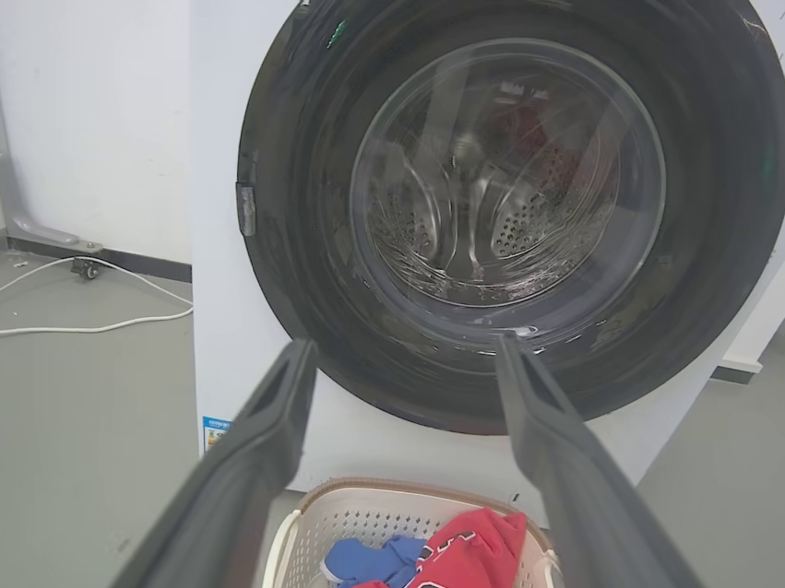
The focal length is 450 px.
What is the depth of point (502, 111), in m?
0.425
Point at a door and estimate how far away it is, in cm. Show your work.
Position in the image: (282, 231)
Opposite edges: (238, 217), (783, 217)
Apparent size = 783 - 238 = 545 px
True size ≈ 48.9 cm
Distance = focal length · true size / apparent size = 450 · 48.9 / 545 = 40.4 cm
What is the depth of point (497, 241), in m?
0.510
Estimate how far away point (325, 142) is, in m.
0.400
